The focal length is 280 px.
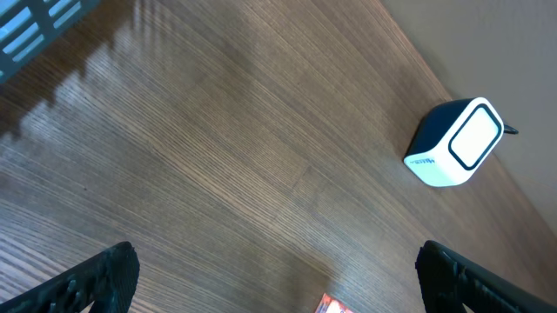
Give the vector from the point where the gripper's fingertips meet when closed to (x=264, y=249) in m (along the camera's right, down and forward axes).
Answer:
(-0.017, 0.075, 0.235)

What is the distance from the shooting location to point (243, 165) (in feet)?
1.058

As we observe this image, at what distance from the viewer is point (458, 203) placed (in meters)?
0.501

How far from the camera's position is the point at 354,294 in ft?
1.274

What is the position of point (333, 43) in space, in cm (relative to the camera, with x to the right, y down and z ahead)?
(7.5, -15.8, 38.8)

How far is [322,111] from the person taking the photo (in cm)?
37.5

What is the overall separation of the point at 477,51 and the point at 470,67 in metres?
0.032

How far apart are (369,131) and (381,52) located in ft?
0.414

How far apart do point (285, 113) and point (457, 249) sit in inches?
15.97

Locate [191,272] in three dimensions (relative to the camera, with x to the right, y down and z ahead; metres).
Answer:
(-0.092, 0.120, 0.292)

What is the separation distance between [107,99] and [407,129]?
0.410 m

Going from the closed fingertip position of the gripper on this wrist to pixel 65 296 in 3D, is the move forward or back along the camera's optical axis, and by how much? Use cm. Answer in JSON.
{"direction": "back", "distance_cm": 3.1}

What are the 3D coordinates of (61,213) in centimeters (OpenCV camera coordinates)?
(-19.1, 4.9, 24.5)

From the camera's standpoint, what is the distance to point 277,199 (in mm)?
340

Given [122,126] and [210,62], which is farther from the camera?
[210,62]

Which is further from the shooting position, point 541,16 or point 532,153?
point 532,153

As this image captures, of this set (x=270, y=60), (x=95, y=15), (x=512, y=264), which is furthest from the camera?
(x=512, y=264)

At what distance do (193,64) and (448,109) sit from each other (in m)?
0.360

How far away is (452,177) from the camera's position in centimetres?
40.8

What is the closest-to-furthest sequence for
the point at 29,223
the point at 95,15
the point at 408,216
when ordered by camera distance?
the point at 29,223, the point at 95,15, the point at 408,216

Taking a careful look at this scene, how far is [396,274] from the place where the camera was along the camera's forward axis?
0.426 metres

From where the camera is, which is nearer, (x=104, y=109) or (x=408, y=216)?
(x=104, y=109)

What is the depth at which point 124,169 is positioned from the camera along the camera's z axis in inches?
10.54

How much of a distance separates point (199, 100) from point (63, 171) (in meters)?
0.140

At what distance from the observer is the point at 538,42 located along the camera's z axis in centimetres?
36.8

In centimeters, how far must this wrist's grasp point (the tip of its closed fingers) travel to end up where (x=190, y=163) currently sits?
22.3

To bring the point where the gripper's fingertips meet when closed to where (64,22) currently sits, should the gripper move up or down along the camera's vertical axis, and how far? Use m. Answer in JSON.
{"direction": "up", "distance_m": 0.137}
